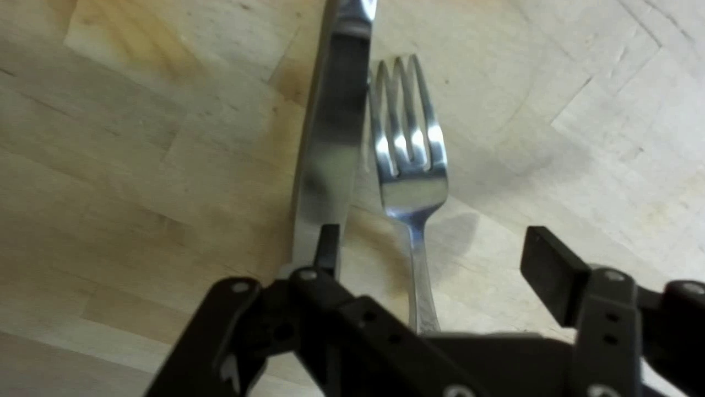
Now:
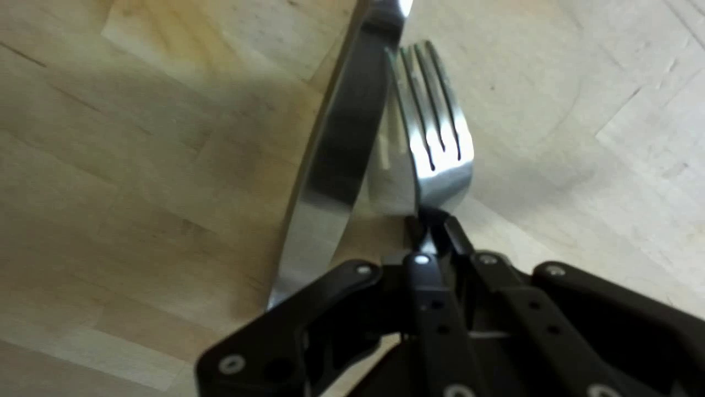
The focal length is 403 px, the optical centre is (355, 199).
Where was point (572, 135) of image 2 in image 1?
[528, 125]
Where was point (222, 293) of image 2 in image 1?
[201, 282]
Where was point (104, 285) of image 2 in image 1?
[88, 277]
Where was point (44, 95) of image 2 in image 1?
[15, 102]
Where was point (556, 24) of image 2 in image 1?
[505, 18]
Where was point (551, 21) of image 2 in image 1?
[500, 16]
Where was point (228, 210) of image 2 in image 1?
[200, 205]
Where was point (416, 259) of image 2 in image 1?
on the gripper
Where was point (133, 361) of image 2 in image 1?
[122, 347]
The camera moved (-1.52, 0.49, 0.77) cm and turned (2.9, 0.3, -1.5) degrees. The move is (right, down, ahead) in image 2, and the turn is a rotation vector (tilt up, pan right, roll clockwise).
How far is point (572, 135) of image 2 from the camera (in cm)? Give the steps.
Match in image 1: (528, 125)
Lens distortion: small
With the camera's turn undone = (528, 125) rotated by (-2.9, -0.3, 1.5) degrees = (526, 151)
Shift in x = 526 − 572 = -46 px
Pixels from centre = 526 − 355 = 171 px
Depth = (focal length × move right − pixels from centre × move ahead) ÷ shift = (403 × (-1.52) − 171 × 0.77) ÷ (-46) = (-612.56 − 131.67) ÷ (-46) = -744.23 ÷ (-46) = 16.2 cm
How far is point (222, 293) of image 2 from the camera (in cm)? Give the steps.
Match in image 1: (201, 282)
Lens distortion: small
With the camera's turn undone = (201, 282) rotated by (-2.9, -0.3, 1.5) degrees = (194, 300)
Shift in x = 194 − 222 = -28 px
Pixels from centre = 194 − 355 = -161 px
Depth = (focal length × move right − pixels from centre × move ahead) ÷ shift = (403 × (-1.52) − (-161) × 0.77) ÷ (-28) = (-612.56 − (-123.97)) ÷ (-28) = -488.59 ÷ (-28) = 17.4 cm
